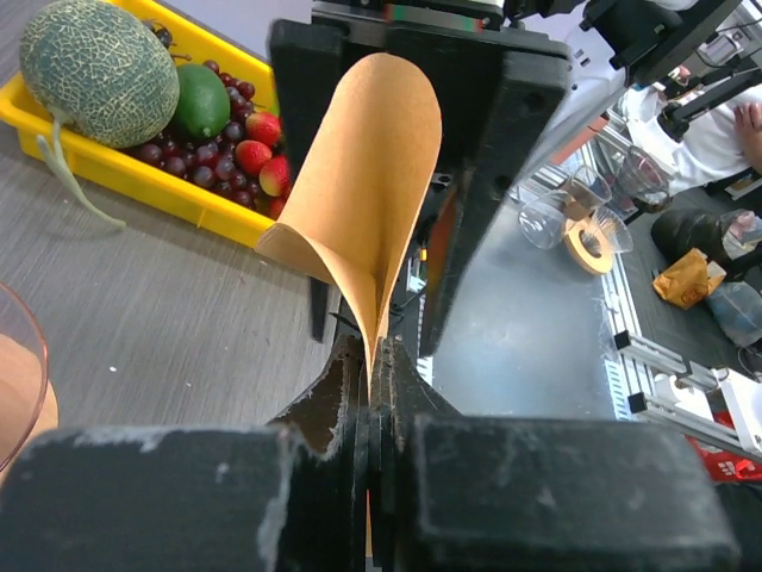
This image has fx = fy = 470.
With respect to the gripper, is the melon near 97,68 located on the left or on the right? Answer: left
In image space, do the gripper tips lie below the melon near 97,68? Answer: yes
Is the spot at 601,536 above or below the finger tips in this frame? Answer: below
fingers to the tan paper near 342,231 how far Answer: 1.7 inches
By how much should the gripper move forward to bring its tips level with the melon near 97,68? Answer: 11.3 inches
